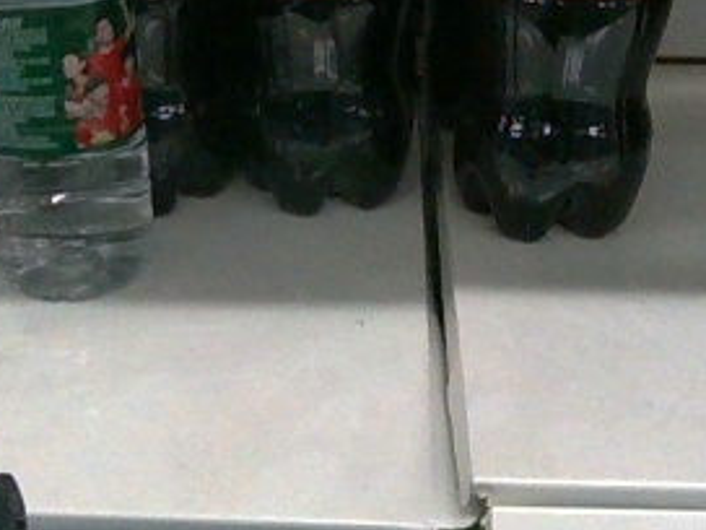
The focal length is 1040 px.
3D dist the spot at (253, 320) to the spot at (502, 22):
15cm
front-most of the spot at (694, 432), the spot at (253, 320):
the spot at (694, 432)
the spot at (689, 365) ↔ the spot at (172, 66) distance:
23cm
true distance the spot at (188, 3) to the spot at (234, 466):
19cm
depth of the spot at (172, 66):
43cm
